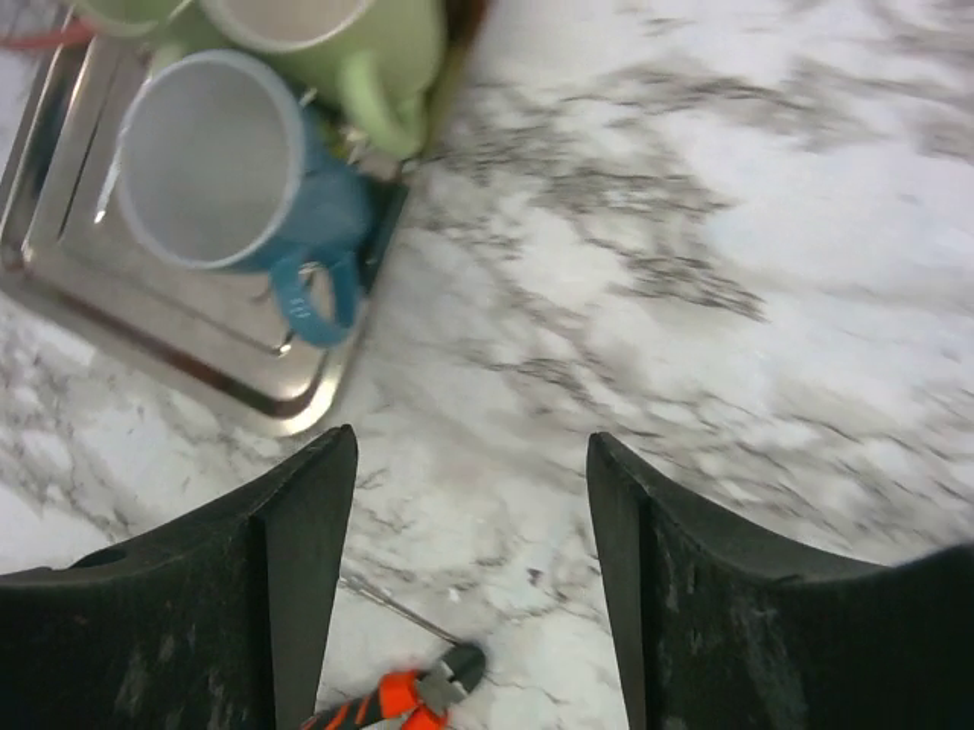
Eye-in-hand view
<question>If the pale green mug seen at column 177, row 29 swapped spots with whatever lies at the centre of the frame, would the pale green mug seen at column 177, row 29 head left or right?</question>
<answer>right</answer>
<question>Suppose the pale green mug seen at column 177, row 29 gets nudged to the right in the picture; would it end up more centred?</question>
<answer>yes</answer>
